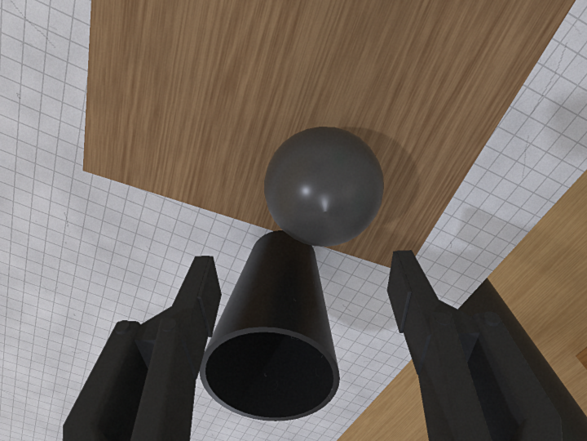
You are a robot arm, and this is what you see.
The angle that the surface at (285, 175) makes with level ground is 50 degrees.
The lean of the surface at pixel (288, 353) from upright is 6 degrees.
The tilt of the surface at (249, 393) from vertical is 6 degrees.
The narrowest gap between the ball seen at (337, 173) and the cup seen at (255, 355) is 15 mm.
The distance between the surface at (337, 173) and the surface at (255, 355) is 124 mm.
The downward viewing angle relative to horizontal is 61 degrees.
